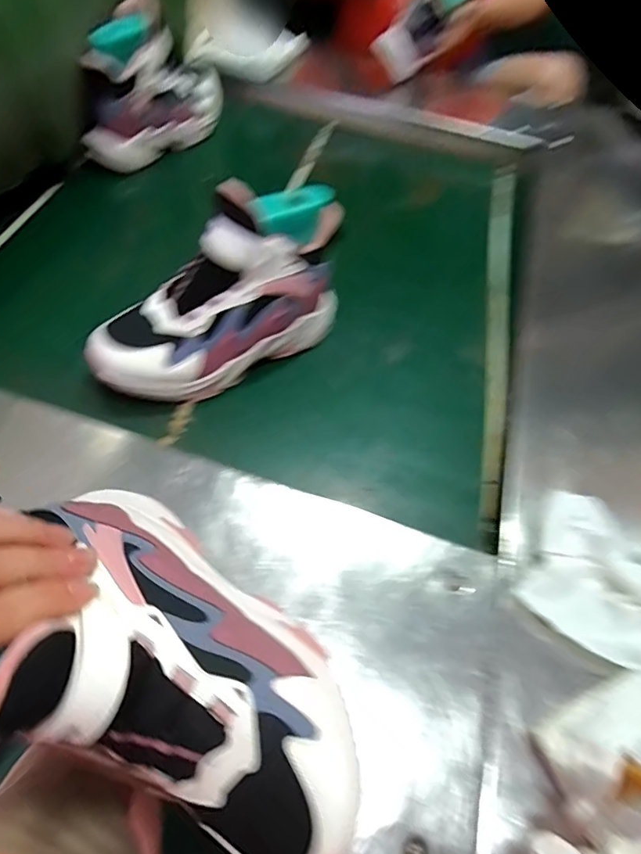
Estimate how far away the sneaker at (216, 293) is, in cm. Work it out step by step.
Edges: (326, 185), (140, 399)
Actual span parallel to the image plane ≈ 27.5 cm
Apparent span = √((326 - 140)² + (399 - 185)²) = 284 px
Focal length ≈ 510 px
Depth = focal length × actual span / apparent span = 510 × 27.5 / 284 = 49.4 cm
